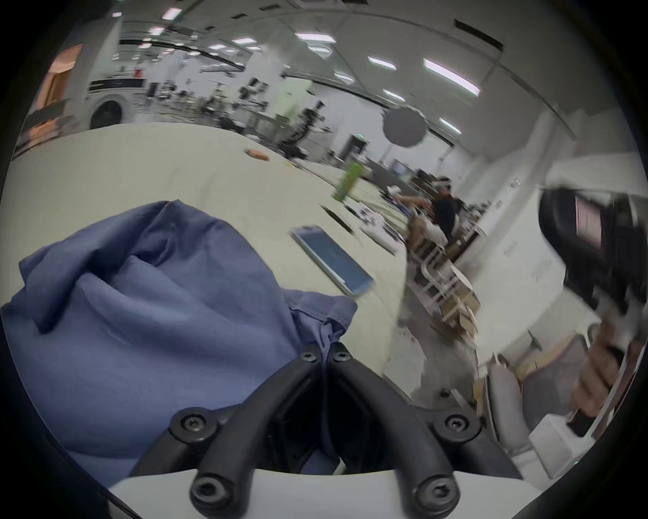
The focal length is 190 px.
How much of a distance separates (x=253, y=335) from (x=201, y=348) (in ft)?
0.12

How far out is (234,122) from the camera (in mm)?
3393

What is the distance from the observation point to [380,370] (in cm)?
19.1

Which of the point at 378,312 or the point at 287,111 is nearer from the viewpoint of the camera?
the point at 378,312

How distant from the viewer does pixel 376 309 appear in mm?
270

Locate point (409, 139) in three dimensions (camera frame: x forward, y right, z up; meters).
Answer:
(2.707, 1.487, 2.116)

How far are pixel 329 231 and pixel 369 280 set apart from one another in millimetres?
140

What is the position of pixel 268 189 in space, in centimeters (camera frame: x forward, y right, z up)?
(41.5, -13.0, 16.4)

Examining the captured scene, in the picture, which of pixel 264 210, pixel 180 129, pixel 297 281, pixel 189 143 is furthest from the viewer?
pixel 180 129

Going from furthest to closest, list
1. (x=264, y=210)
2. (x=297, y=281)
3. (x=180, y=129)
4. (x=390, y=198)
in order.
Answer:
1. (x=390, y=198)
2. (x=180, y=129)
3. (x=264, y=210)
4. (x=297, y=281)

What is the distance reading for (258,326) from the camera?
0.411 ft

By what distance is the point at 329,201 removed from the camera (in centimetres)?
57.5

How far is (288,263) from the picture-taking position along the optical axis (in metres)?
0.25

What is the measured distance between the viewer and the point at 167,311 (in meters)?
0.10

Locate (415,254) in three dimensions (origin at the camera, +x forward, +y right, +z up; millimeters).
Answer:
(2782, 1431, 79)

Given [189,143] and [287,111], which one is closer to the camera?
[189,143]

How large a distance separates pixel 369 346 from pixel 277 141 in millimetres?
5624

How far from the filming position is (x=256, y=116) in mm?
3888

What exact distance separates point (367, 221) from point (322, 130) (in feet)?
14.12

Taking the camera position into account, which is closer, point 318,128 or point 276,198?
point 276,198

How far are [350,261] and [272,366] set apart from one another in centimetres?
23.3

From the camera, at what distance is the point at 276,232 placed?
0.961 ft
